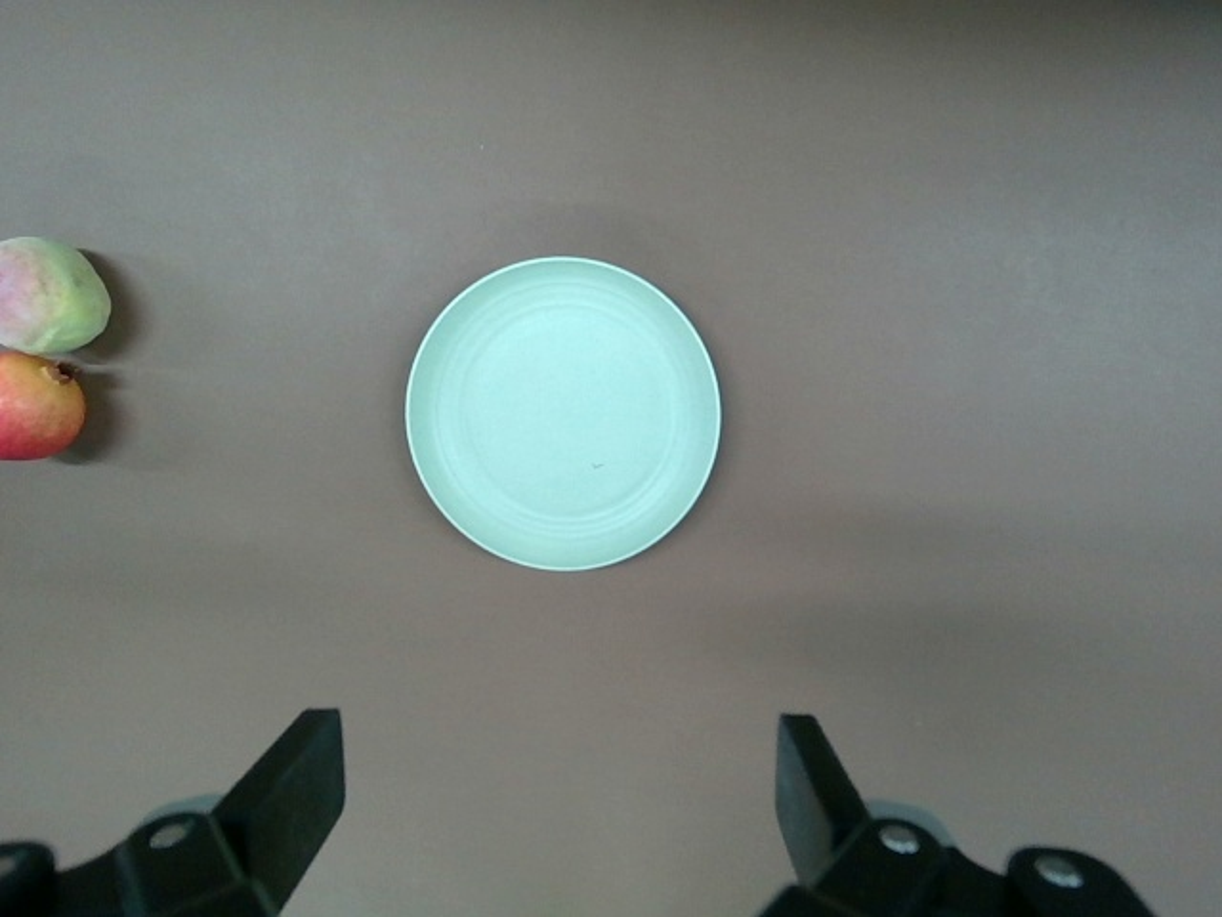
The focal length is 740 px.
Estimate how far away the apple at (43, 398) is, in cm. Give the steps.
Actual span ~ 7.0 cm
Edges: (43, 358), (43, 457)
Span in the image = 457 - 358 = 99 px
Depth = focal length * actual span / span in the image = 740 * 7.0 / 99 = 52.3 cm
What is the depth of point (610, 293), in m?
0.53
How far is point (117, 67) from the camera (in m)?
0.52
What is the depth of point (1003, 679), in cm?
57.8
